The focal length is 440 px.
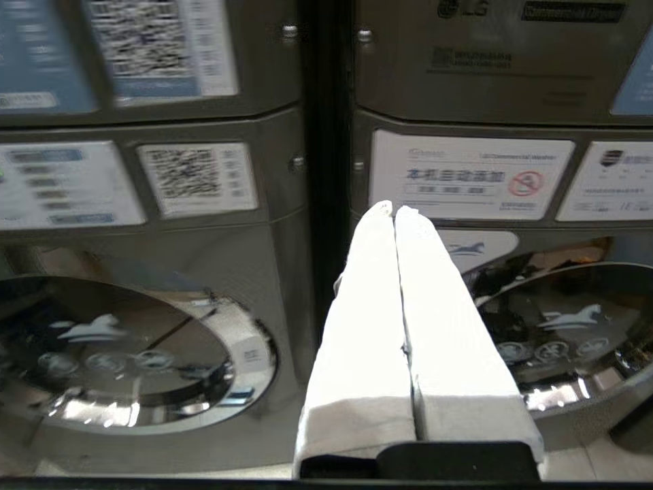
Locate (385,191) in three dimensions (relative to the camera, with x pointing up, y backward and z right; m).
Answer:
(0.057, -0.470, 0.063)

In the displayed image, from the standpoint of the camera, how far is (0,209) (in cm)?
46.8

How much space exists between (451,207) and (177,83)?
0.958ft

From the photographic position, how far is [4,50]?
0.351 metres

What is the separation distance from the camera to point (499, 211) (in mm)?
477

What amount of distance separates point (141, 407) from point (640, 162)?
867 millimetres

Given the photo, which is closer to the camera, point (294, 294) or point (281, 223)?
point (281, 223)

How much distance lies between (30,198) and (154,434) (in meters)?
0.655

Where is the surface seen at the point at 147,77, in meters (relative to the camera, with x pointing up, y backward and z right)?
(0.137, -0.373, -0.145)

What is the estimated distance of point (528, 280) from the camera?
1.914 ft

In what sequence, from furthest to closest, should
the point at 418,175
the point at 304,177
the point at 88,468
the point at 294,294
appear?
the point at 88,468
the point at 294,294
the point at 304,177
the point at 418,175

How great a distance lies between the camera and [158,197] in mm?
468

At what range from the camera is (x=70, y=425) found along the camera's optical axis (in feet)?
2.811

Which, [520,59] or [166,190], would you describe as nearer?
[520,59]

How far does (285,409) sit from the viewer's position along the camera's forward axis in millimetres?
887

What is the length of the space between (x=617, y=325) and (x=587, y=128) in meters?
0.436

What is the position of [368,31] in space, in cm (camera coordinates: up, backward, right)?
(17.4, -36.2, 3.4)

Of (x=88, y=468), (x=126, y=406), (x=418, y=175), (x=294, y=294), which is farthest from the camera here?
(x=88, y=468)

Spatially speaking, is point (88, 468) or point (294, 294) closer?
point (294, 294)

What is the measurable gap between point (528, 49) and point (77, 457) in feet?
3.907

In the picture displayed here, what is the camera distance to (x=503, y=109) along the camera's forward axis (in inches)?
15.24

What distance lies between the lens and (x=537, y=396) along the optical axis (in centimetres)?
83.3

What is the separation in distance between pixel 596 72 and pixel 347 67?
0.212 m
